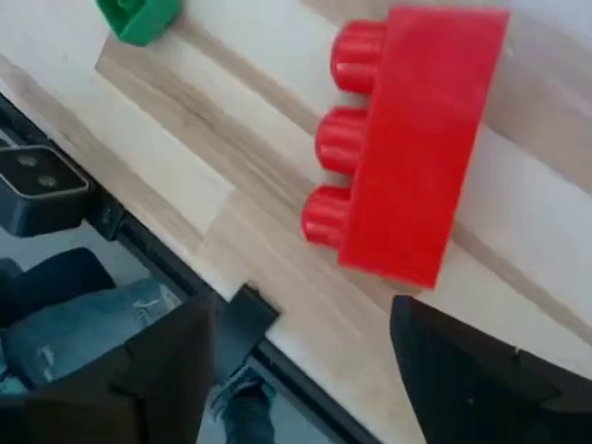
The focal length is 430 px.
Seen from the wrist camera, the red plastic building brick @ <414, 59> is offset from the fingertips by 0.040 m right.
For pointing at the red plastic building brick @ <414, 59>, the required shift in the wrist image is up.
The red plastic building brick @ <414, 59> appears at a camera distance of 0.144 m.
